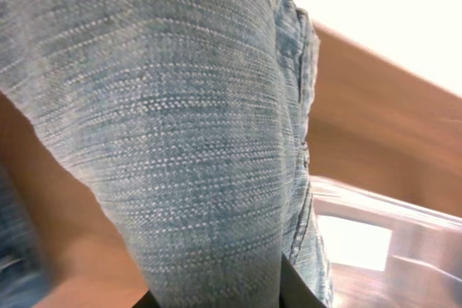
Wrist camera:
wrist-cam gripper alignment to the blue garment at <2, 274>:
left 24.6 centimetres, down 17.2 centimetres
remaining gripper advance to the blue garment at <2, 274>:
13.7 centimetres
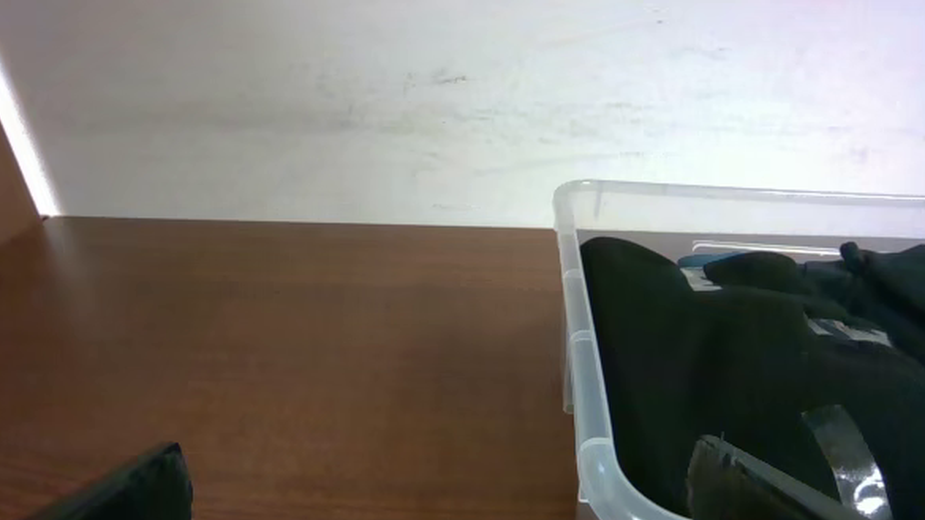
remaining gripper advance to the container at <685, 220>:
26.8 centimetres
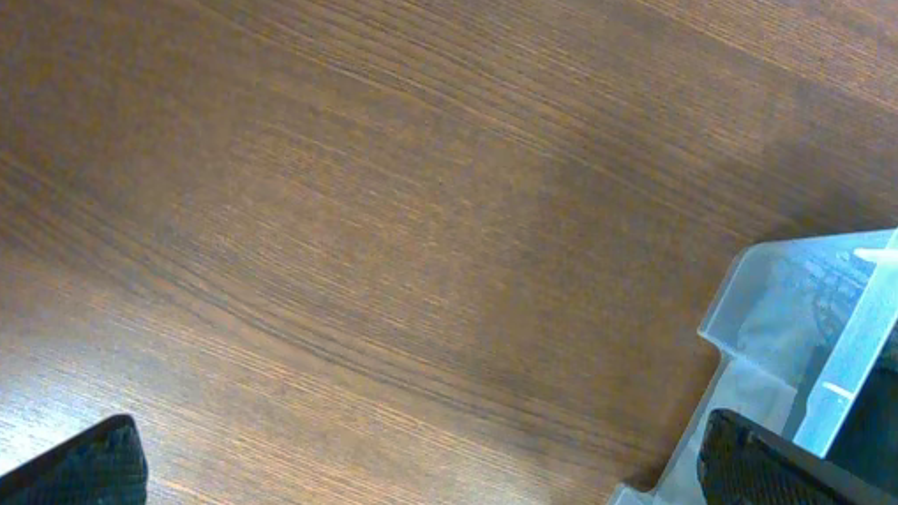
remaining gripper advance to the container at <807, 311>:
16.8 centimetres
